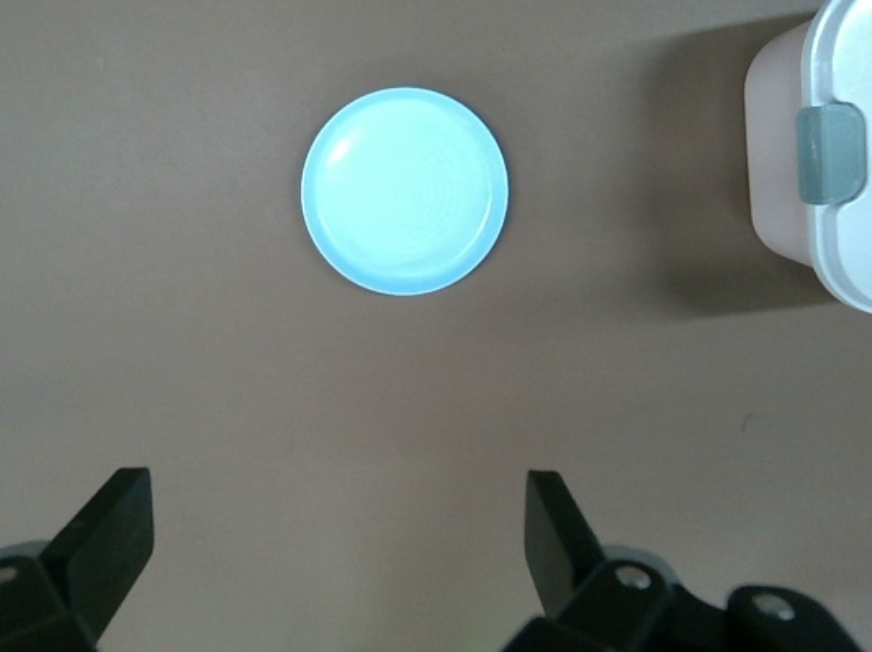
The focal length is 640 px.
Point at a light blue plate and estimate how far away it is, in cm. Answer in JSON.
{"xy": [403, 185], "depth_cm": 58.0}
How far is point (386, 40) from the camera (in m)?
0.57
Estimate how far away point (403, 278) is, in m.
0.59
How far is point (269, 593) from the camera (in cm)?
66.7
